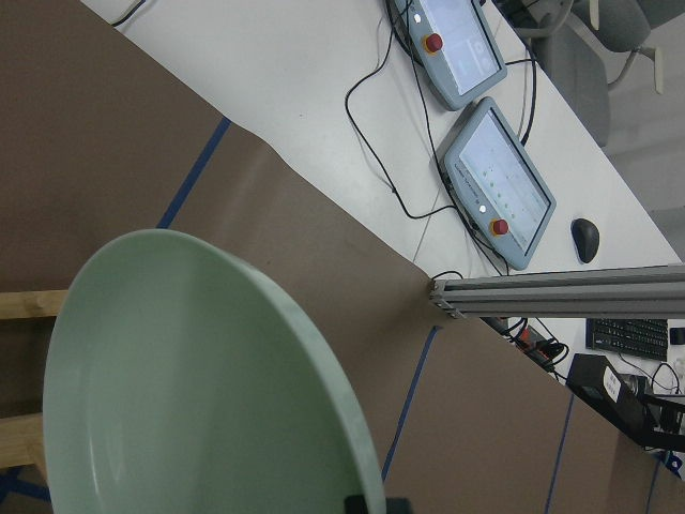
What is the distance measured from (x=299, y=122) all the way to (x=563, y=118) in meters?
0.77

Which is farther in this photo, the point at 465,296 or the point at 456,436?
the point at 456,436

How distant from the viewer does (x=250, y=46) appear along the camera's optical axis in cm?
69.3

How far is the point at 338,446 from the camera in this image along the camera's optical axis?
0.532ft

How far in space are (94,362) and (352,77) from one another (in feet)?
2.21

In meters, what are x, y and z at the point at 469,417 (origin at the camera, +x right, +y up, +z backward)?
(0.190, -0.236, -0.749)

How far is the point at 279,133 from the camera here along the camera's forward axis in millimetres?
709

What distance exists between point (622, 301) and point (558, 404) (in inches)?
17.77

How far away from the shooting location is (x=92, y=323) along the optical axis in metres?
0.23

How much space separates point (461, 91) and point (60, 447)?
866mm

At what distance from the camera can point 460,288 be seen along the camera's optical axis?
674 mm

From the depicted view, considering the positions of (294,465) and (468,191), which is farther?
(468,191)

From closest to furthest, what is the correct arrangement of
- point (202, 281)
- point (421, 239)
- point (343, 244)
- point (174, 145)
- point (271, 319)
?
point (271, 319), point (202, 281), point (174, 145), point (343, 244), point (421, 239)

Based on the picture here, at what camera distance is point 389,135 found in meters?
0.84

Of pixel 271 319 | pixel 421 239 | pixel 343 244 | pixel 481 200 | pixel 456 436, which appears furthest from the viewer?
pixel 481 200

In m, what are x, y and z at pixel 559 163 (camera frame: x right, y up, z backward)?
(0.507, 0.227, -1.168)

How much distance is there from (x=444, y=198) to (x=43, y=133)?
651 mm

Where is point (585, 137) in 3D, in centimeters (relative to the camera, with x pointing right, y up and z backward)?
(61.7, 31.1, -126.2)

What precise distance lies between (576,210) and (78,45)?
1.10 metres

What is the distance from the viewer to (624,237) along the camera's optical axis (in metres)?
1.34

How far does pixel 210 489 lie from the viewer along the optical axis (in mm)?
215

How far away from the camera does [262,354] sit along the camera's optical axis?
20.0 cm

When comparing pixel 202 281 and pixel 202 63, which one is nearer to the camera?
pixel 202 281
